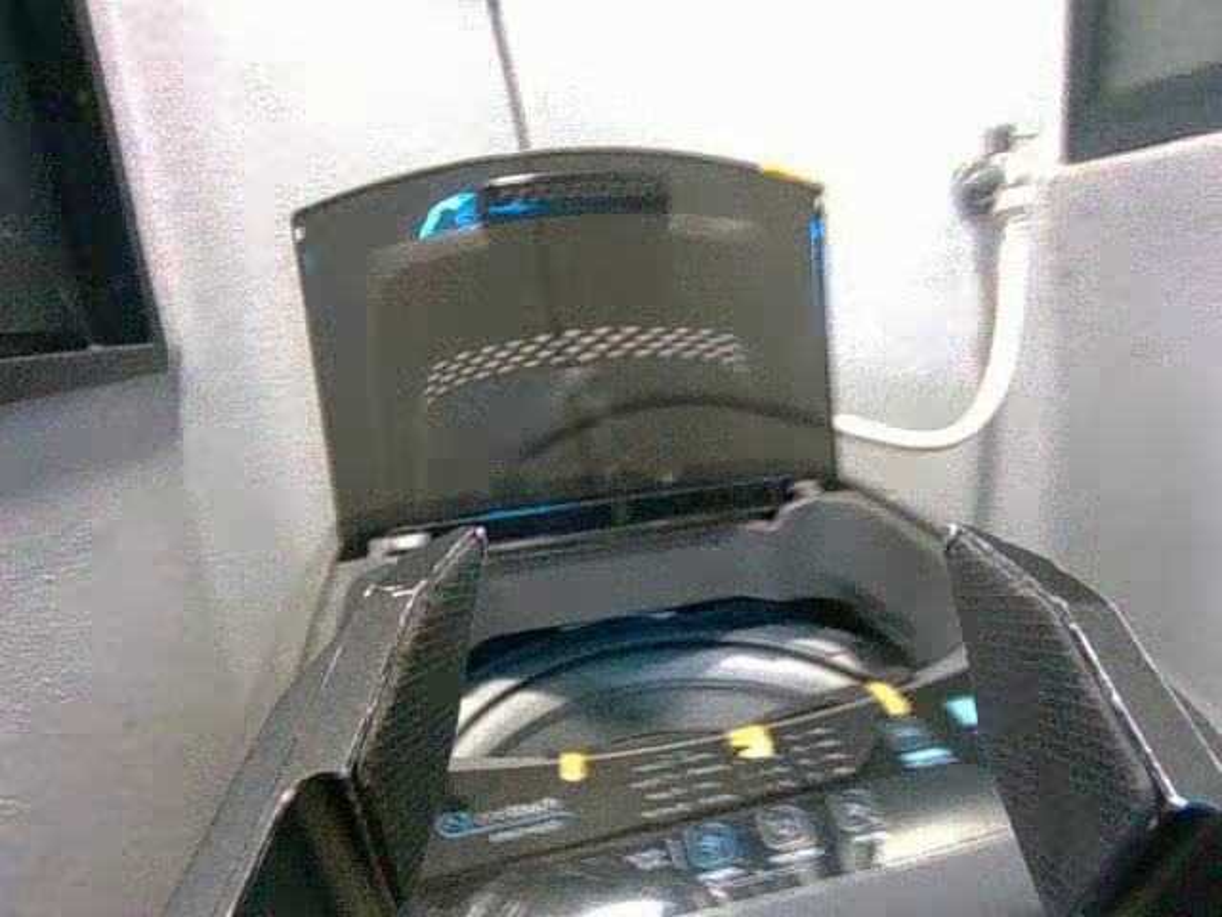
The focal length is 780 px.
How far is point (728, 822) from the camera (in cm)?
31.3
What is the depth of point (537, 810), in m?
0.329
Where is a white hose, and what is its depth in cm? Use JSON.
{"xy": [1012, 249], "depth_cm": 75.1}
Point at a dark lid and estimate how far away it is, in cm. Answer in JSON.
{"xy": [566, 325], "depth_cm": 58.3}
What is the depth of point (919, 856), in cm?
28.8
